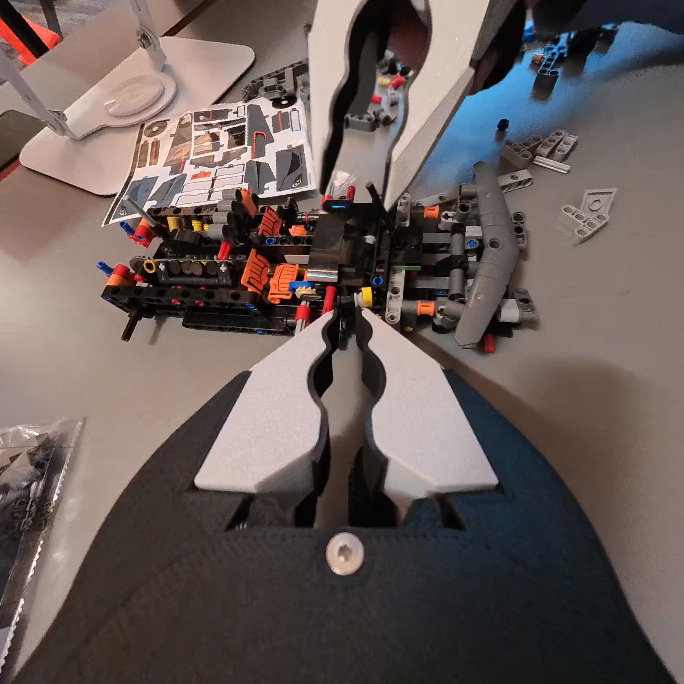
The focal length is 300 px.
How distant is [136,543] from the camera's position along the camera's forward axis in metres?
0.054

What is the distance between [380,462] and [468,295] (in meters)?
0.102

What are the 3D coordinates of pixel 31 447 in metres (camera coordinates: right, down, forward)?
(-0.170, 0.058, 0.170)

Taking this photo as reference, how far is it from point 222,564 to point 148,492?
26 mm

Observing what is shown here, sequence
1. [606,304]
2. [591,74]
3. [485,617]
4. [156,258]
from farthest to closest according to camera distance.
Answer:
[591,74] > [156,258] > [606,304] > [485,617]

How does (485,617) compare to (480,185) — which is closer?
(485,617)

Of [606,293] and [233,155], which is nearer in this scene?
[606,293]

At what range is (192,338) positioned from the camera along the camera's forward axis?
19.7 centimetres

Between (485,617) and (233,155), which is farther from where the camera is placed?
(233,155)

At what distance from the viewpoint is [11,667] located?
0.140 m

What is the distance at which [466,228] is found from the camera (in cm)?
17.2

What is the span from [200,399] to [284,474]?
13.3 centimetres

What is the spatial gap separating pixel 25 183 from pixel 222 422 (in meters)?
0.388

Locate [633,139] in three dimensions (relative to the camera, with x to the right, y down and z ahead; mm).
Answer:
(198, -137, 202)

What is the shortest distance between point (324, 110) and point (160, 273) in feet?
0.413

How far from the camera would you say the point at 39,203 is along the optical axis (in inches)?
11.01

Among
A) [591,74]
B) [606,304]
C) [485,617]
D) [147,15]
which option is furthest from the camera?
[147,15]

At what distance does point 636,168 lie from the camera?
19.3 cm

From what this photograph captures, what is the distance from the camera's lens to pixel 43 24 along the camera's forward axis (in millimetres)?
2494

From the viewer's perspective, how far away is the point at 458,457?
0.068m

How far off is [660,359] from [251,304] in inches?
8.23

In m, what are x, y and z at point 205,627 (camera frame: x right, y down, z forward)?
(-0.019, 0.039, 0.042)

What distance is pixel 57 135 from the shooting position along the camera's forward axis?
31.4cm
